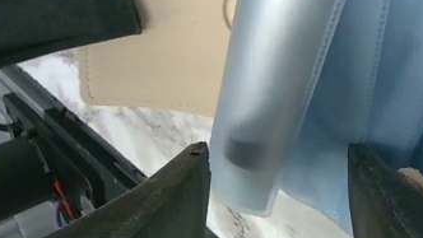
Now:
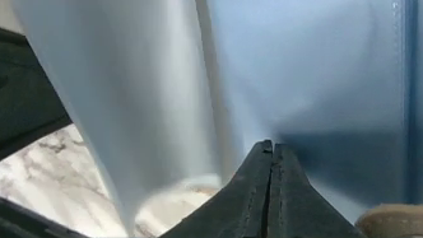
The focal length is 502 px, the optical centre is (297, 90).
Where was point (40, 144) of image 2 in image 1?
[144, 87]
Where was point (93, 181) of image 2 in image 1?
[192, 141]
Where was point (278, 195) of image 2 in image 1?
on the gripper
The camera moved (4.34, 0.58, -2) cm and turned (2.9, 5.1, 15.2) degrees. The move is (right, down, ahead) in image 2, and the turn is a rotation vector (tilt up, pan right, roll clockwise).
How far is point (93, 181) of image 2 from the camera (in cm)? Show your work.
In image 1: (192, 141)
Lens distortion: small
Corrected for the turn = (192, 141) rotated by (-2.9, -5.1, -15.2) degrees = (165, 201)
Parallax in x = 165 - 93 = 72 px
Pixels from centre = 165 - 297 = -132 px
Depth = (focal length * move right - pixels from centre * move ahead) / parallax = (502 * 4.34 - (-132) * (-2)) / 72 = (2178.68 - 264) / 72 = 1914.68 / 72 = 26.6 cm
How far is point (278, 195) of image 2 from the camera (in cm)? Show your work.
In image 1: it moves with the camera, so can't triangulate
Estimated depth ~ 10.1 cm
